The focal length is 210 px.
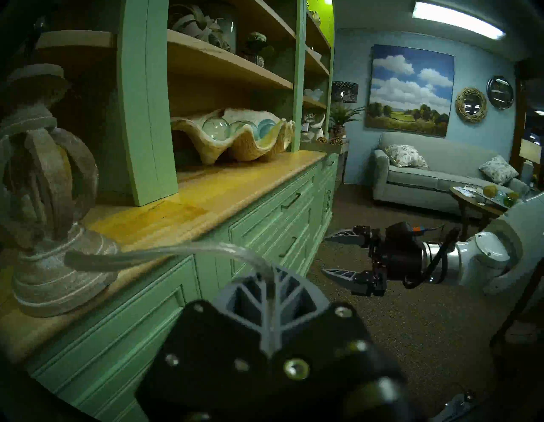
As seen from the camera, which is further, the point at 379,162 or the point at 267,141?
the point at 379,162

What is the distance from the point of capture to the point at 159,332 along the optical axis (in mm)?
303

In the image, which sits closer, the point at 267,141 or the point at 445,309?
the point at 267,141

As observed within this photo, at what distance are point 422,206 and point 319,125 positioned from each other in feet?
5.276

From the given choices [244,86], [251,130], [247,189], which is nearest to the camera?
[247,189]

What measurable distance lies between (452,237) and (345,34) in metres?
3.604

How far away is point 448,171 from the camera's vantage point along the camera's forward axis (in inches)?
97.41

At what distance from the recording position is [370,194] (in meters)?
2.911

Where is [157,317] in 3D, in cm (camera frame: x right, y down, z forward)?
(-18.0, 16.6, 30.0)

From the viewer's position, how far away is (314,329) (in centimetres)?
6.8

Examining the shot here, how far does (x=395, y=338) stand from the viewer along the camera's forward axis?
908 mm

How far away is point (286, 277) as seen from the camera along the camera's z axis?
10.2 centimetres

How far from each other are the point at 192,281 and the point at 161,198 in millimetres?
192

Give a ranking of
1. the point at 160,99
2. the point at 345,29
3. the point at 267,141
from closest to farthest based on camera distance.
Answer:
the point at 160,99 < the point at 267,141 < the point at 345,29

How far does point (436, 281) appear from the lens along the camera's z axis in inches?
12.02

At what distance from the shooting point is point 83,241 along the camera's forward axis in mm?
185

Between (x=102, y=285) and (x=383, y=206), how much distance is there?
9.211ft

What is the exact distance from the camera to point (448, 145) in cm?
242.2

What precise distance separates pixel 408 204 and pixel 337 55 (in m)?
2.374

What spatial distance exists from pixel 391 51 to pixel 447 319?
3269mm

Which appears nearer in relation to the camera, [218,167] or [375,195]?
[218,167]

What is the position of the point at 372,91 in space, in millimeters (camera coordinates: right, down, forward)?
(1461, -1738, 2747)

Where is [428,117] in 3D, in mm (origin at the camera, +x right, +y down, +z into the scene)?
(2203, -1324, 2540)
